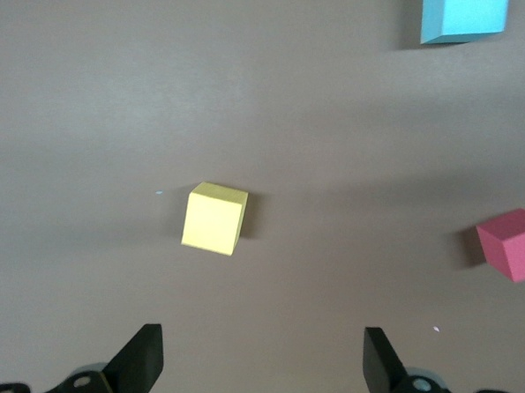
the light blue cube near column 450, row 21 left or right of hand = right
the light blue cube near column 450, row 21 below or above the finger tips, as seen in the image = above
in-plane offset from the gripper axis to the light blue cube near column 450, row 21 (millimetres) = 170 right, 234 up
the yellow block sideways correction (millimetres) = 67 left
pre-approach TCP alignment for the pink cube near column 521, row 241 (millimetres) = 284 right, 11 up
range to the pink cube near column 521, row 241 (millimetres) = 394
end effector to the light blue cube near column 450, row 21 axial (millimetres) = 184
